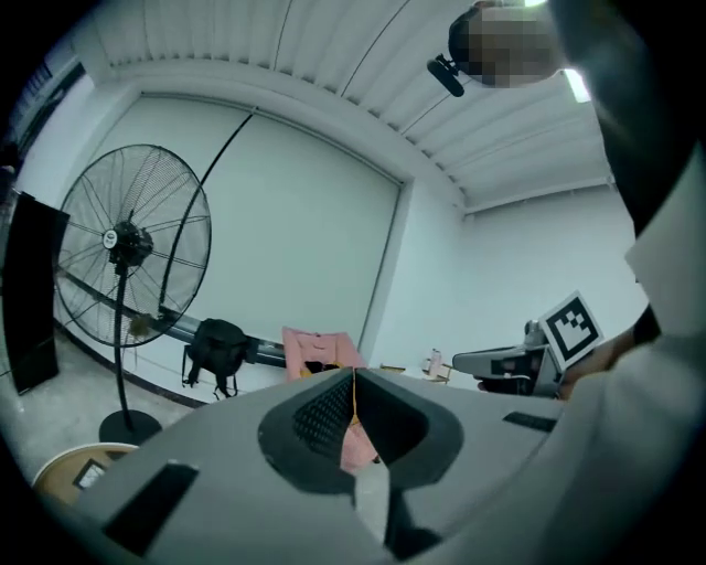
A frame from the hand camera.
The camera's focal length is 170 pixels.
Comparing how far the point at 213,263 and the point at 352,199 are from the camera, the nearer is the point at 213,263.
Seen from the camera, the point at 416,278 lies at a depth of 1.68 m.
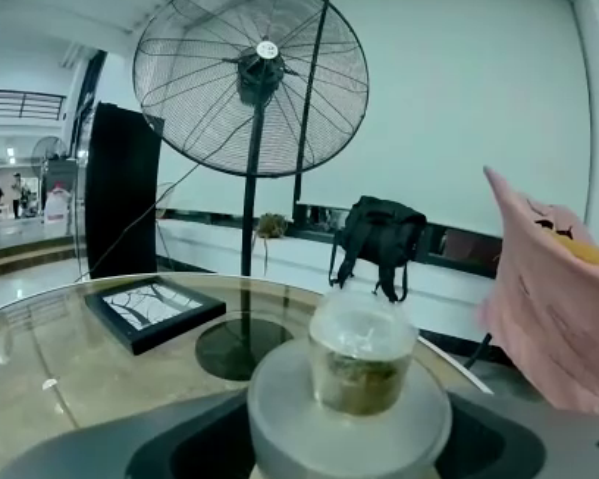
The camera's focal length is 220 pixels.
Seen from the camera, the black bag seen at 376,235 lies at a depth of 1.05 m.
